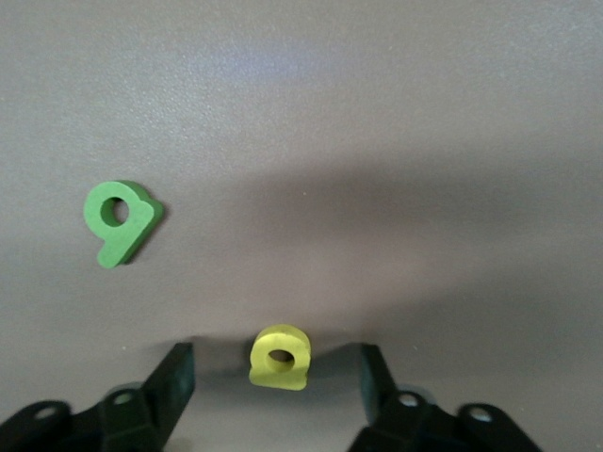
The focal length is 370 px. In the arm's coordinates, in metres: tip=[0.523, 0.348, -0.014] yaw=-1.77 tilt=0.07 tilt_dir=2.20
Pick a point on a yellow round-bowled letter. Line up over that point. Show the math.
Yellow round-bowled letter: at (279, 355)
Going straight down, the gripper lands at: (279, 360)
Offset right in the picture ≈ 0.001 m
Offset up in the picture ≈ 0.007 m
Picture right, in the arm's axes = (cos(yaw), sin(yaw)) = (cos(-1.77), sin(-1.77)) = (-0.198, -0.980)
Picture up, in the arm's axes = (-sin(yaw), cos(yaw)) = (0.980, -0.198)
Move = offset right × picture right + offset up × picture up = 0.001 × (-0.198, -0.980) + 0.007 × (0.980, -0.198) = (0.007, -0.002) m
Target = tip + move = (0.523, 0.348) + (0.007, -0.002) = (0.530, 0.346) m
Length of the move = √(0.007² + (-0.002)²) = 0.007 m
Lined up to begin with (within 0.02 m)? 0.007 < 0.02, so yes
